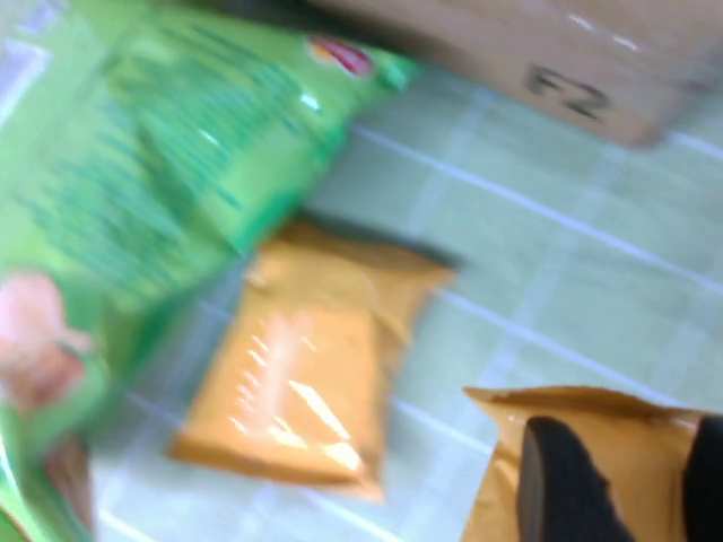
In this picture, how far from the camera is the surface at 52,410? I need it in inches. 6.8 inches
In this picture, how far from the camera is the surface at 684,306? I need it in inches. 9.0 inches
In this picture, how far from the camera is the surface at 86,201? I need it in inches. 7.0 inches
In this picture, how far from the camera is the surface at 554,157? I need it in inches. 9.4 inches
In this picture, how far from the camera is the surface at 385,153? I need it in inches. 9.7 inches
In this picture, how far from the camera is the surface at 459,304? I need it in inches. 9.3 inches
